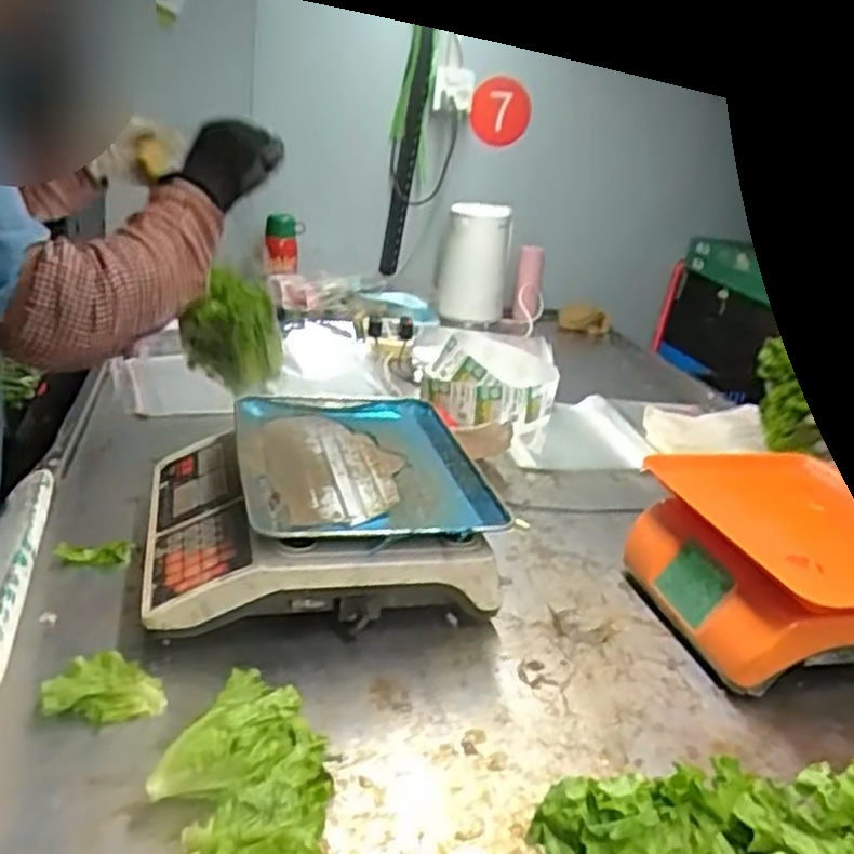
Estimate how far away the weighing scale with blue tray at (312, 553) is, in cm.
84.3
